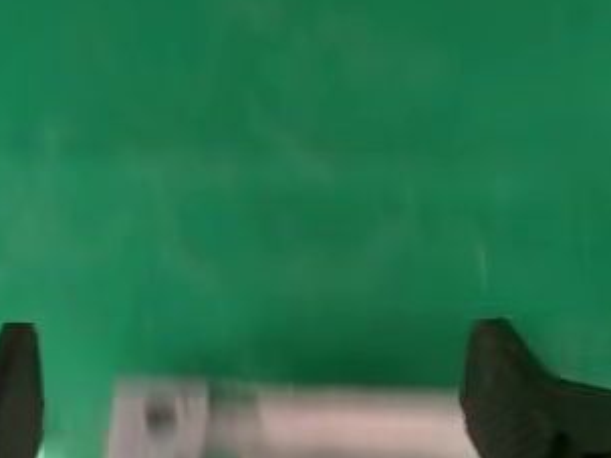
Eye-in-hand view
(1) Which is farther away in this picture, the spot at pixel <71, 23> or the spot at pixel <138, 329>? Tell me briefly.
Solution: Probably the spot at pixel <71, 23>.
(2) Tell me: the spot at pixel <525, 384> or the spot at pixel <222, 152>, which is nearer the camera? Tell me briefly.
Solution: Going with the spot at pixel <525, 384>.
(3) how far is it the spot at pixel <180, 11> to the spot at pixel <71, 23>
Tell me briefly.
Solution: Estimated: 0.039 meters.
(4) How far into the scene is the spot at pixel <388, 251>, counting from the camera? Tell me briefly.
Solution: Roughly 0.263 meters from the viewpoint.
